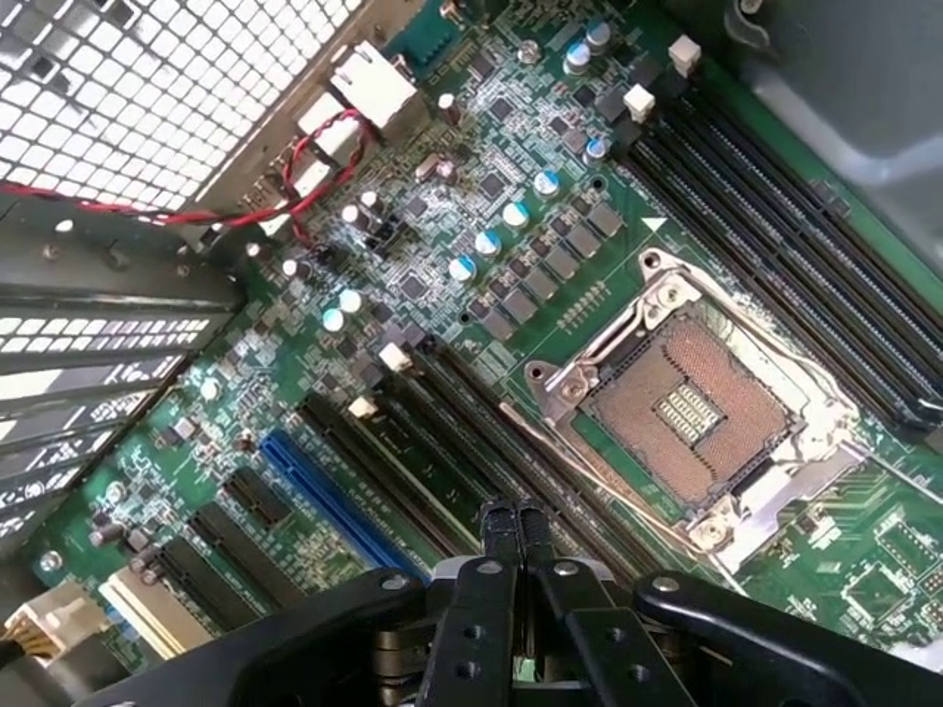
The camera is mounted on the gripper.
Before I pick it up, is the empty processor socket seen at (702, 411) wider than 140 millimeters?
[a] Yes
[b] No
b
